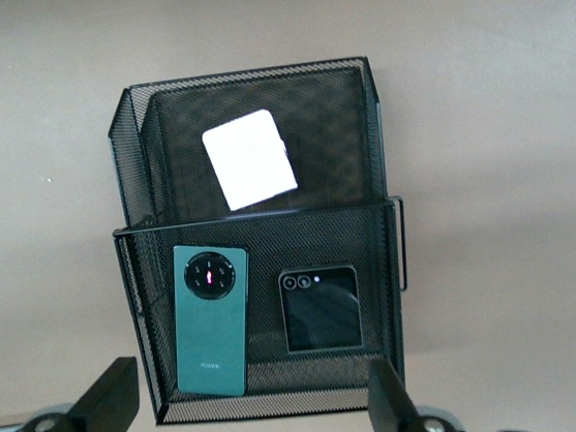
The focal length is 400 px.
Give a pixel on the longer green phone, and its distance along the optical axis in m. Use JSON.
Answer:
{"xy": [210, 320], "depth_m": 0.381}

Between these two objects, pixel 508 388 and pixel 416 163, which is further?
pixel 508 388

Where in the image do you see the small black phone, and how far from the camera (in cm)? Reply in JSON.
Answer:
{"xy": [320, 308], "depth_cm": 37.4}

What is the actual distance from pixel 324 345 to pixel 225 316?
98 millimetres

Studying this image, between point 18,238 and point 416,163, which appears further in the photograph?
point 18,238

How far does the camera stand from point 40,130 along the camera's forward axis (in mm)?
484

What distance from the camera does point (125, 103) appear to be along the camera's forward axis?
1.287 feet

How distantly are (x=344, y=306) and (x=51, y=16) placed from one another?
0.461m

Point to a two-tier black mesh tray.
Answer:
[262,224]

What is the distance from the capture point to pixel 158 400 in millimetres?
395

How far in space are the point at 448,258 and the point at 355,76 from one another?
24.9 centimetres

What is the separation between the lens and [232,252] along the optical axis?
0.370 m

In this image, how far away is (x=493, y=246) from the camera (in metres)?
0.496

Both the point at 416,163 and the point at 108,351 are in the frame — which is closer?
the point at 416,163

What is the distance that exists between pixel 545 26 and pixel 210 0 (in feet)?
1.222

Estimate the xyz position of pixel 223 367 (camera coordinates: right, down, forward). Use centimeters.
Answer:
(-6.3, 14.9, 38.9)

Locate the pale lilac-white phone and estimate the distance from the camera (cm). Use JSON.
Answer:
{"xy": [250, 159], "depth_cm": 40.0}

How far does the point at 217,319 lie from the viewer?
38.0cm

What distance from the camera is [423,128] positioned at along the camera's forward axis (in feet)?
1.544

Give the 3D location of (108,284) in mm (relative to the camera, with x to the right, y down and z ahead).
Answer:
(-238, 91, 522)

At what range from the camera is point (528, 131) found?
1.534 ft
